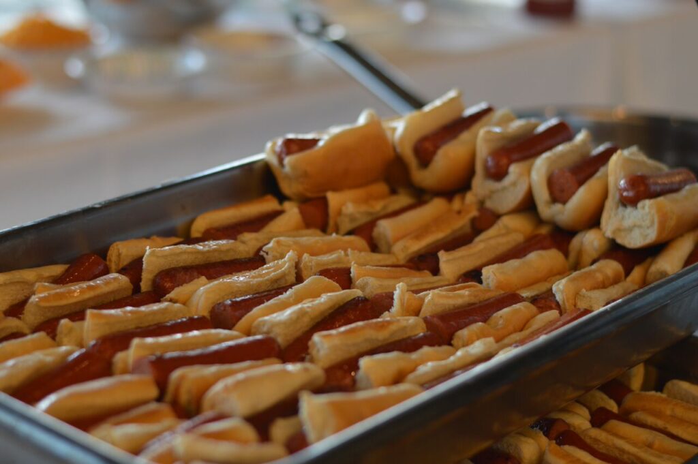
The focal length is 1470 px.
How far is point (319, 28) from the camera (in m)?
1.690
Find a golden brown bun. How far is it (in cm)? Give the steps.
Position in the image: (335, 159)
Edge pixels: (277, 178), (389, 141)
Size in pixels = √((389 − 277)² + (178 − 141)²) = 118 px
Real size ≈ 11.1 cm
Distance = focal length × real size ÷ size in pixels = 1470 × 11.1 ÷ 118 = 138.3 cm
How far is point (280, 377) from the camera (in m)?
1.022
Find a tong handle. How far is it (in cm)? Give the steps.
Position in the image: (356, 60)
Edge pixels: (292, 9), (416, 108)
Size in pixels = √((416 − 292)² + (108 − 9)²) = 159 px
Real size ≈ 17.4 cm
Distance = focal length × real size ÷ size in pixels = 1470 × 17.4 ÷ 159 = 160.9 cm
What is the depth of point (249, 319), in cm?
113.1
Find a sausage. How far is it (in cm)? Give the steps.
Position in the image: (208, 357)
Edge pixels: (131, 371), (278, 343)
Size in pixels = √((278 − 131)² + (371 − 343)²) = 150 px
Real size ≈ 10.8 cm
Distance = focal length × real size ÷ size in pixels = 1470 × 10.8 ÷ 150 = 105.8 cm
